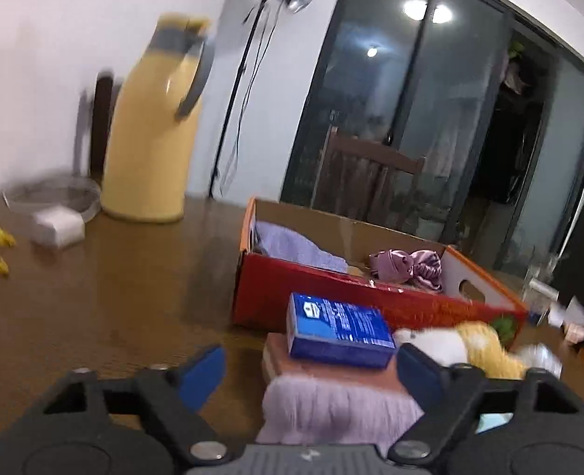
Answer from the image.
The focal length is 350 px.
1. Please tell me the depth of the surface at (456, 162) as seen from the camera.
Approx. 209.1cm.
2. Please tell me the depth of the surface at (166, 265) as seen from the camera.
Approx. 36.7cm.
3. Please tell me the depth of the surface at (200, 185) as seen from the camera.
Approx. 192.4cm.
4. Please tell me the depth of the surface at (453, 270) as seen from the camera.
Approx. 48.6cm.
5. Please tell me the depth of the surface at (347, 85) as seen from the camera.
Approx. 192.7cm.
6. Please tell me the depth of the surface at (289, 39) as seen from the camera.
Approx. 171.2cm.
